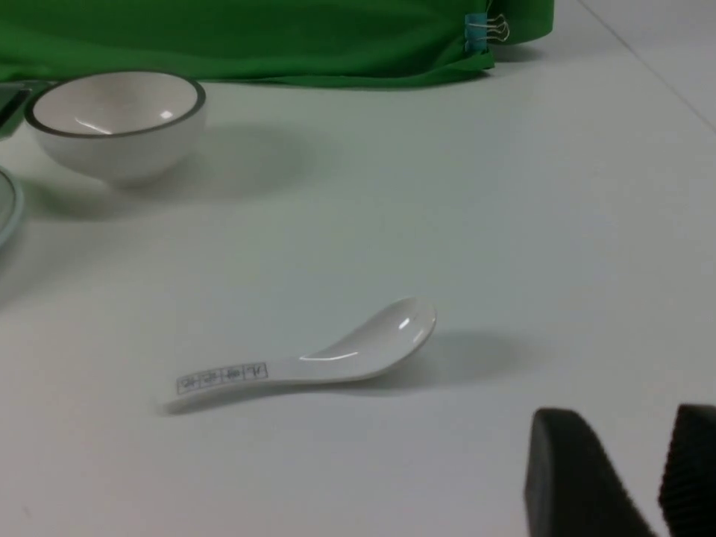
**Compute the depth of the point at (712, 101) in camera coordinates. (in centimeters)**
roughly 59.9 cm

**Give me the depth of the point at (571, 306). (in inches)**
roughly 14.4 in

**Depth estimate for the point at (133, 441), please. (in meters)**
roughly 0.294 m

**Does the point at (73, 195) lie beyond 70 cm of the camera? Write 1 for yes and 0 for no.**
0

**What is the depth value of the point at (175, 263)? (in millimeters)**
roughly 400 mm

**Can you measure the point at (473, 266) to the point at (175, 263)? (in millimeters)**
roughly 175 mm

